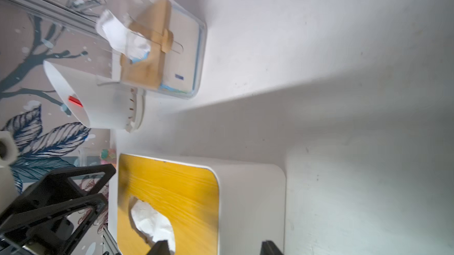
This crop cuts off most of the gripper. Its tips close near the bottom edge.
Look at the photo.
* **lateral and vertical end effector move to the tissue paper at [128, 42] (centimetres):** left by 11.7, up by 10.4
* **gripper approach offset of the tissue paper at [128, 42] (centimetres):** 20.9
